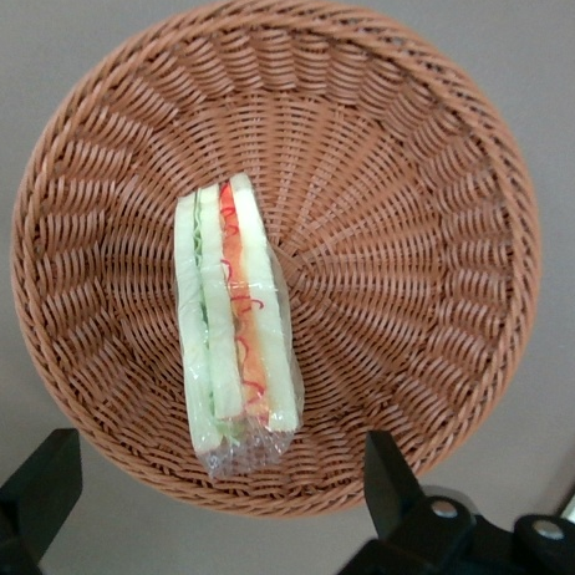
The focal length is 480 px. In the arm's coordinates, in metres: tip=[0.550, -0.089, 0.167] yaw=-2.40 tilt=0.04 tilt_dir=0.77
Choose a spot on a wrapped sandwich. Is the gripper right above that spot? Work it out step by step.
Wrapped sandwich: pixel (234, 321)
Spot straight below the gripper: (238, 383)
Error right in the picture ≈ -0.002 m
Error up in the picture ≈ 0.023 m
Picture right, in the arm's axes = (cos(yaw), sin(yaw)) = (cos(-2.40), sin(-2.40)) = (-0.737, -0.675)
Picture up, in the arm's axes = (-sin(yaw), cos(yaw)) = (0.675, -0.737)
Move = error right × picture right + error up × picture up = -0.002 × (-0.737, -0.675) + 0.023 × (0.675, -0.737) = (0.017, -0.016) m
New position = tip + move = (0.550, -0.089) + (0.017, -0.016) = (0.567, -0.105) m
Distance to move = √(0.017² + (-0.016)²) = 0.023 m
Lined up (within 0.02 m)? 0.023 ≥ 0.02, so no
